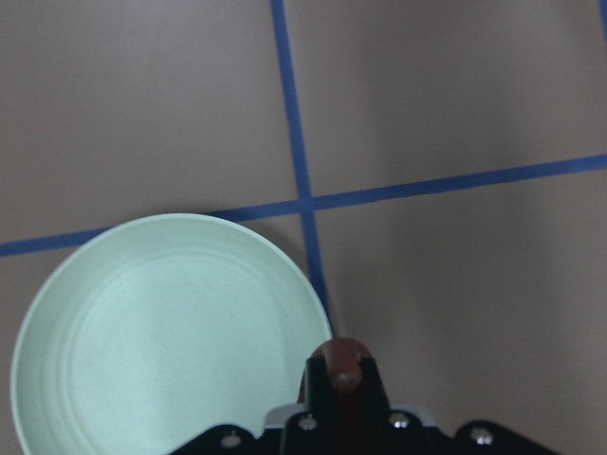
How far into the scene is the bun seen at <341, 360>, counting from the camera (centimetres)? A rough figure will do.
15 cm
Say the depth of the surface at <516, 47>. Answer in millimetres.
326 mm
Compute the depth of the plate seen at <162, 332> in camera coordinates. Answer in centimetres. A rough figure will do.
30 cm
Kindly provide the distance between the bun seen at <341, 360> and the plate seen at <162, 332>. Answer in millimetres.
189 mm
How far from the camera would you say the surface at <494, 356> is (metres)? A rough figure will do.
0.31 m
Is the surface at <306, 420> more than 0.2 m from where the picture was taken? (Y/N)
N
